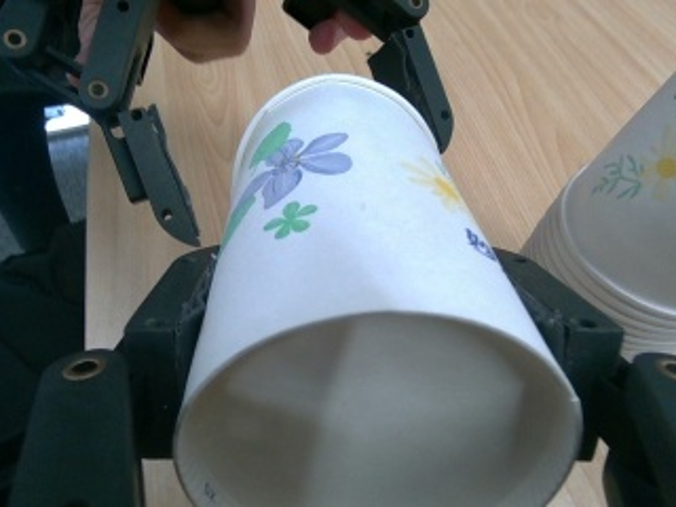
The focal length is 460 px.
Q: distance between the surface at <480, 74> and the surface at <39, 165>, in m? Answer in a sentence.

The surface at <480, 74> and the surface at <39, 165> sit about 0.421 meters from each other.

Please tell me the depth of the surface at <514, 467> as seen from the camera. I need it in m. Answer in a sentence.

The estimated depth of the surface at <514, 467> from the camera is 0.083 meters.

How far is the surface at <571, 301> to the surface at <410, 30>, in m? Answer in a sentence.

A string stretched from the surface at <571, 301> to the surface at <410, 30> would measure 0.105 meters.

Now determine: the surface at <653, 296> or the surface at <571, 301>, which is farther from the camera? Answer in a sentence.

Checking the surface at <653, 296> against the surface at <571, 301>, the farther from the camera turns out to be the surface at <653, 296>.

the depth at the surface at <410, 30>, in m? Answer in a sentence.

The estimated depth of the surface at <410, 30> from the camera is 0.147 meters.

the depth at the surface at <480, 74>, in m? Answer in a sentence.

The surface at <480, 74> is at a depth of 0.376 meters.

